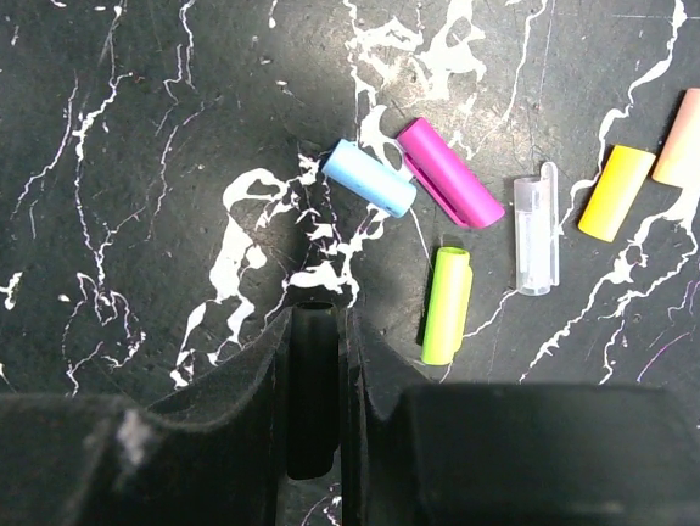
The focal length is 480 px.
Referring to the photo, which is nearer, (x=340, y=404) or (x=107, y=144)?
(x=340, y=404)

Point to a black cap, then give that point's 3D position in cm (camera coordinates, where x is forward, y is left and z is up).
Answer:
(312,392), at (11.8, 0.9, -3.2)

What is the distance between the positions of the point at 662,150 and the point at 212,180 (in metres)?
0.152

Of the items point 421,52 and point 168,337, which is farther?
point 168,337

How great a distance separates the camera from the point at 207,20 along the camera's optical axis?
147mm

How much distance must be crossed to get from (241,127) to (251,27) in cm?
3.1

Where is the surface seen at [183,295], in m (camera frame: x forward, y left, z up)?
(0.175, 0.061, -0.012)

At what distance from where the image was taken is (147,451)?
0.035 m

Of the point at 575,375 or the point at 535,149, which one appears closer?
the point at 535,149

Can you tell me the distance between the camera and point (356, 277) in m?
0.173

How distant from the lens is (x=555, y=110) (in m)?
0.156

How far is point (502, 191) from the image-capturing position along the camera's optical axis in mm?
164

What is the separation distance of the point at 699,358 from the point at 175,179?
206 millimetres

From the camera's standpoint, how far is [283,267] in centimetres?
17.2

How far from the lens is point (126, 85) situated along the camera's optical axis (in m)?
0.153

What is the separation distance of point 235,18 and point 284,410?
4.72 inches

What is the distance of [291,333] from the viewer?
0.391ft

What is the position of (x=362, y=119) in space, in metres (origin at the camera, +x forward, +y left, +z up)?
(0.157, -0.004, 0.047)
